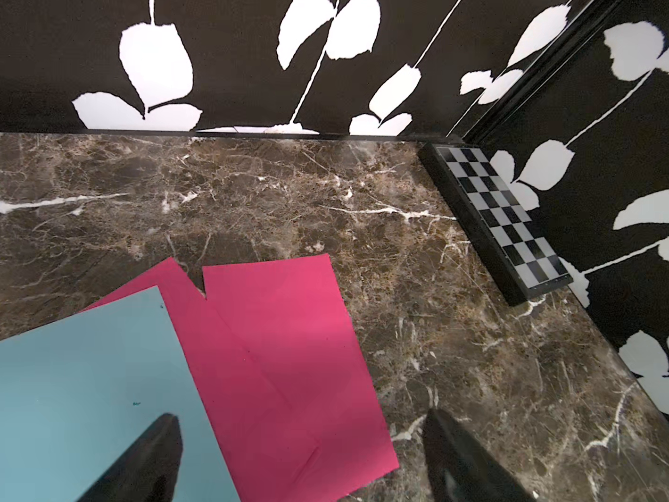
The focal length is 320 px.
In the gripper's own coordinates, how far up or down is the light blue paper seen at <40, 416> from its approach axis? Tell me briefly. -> The gripper should go 11.2 cm down.
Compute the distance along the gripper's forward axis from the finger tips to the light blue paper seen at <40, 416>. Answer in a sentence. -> The fingertips would come level with the light blue paper seen at <40, 416> after a forward move of 8.4 cm.
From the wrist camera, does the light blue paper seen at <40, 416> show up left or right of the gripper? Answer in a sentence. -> The light blue paper seen at <40, 416> lies to the gripper's left.
